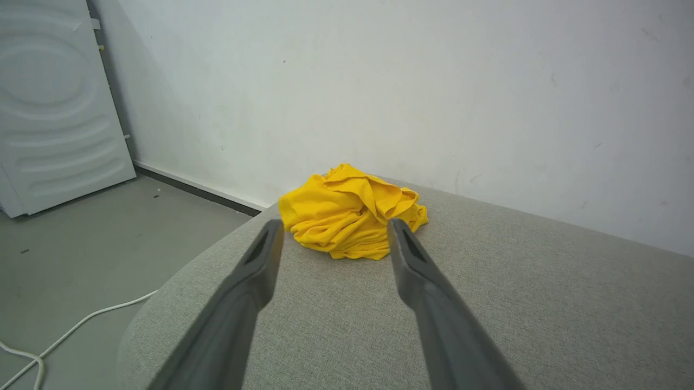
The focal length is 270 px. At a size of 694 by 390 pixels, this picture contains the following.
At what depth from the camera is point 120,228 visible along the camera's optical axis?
1.009 metres

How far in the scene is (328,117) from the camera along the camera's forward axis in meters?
0.763

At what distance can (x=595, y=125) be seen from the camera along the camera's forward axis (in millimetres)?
497

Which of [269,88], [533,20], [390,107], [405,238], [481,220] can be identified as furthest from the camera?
[269,88]

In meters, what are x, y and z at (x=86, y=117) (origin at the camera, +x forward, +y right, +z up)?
(1.062, -1.095, 0.301)

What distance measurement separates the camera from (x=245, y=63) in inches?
32.05

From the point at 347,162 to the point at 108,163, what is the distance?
46.17 inches

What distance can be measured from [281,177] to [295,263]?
2.165ft

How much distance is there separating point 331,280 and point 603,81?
1.961 ft

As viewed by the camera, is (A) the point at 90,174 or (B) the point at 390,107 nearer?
(B) the point at 390,107

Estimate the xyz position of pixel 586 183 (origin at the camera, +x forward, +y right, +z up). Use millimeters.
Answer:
(543, 504, 11)

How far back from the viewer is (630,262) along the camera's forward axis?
1.124ft

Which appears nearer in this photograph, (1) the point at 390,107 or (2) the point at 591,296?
(2) the point at 591,296

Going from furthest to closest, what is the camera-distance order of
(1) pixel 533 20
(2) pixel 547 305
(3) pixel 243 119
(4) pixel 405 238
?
(3) pixel 243 119
(1) pixel 533 20
(2) pixel 547 305
(4) pixel 405 238

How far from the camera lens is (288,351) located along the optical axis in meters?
0.242

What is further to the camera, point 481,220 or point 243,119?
point 243,119

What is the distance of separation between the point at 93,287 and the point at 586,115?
1.318m

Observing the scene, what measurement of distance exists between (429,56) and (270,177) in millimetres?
660

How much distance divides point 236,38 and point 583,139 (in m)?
0.924

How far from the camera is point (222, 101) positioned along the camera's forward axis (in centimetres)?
92.8

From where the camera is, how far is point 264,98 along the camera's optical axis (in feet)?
2.750

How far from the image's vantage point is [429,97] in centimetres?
61.8

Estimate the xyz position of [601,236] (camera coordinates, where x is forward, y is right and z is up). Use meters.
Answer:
(0.403, 0.399, -0.074)
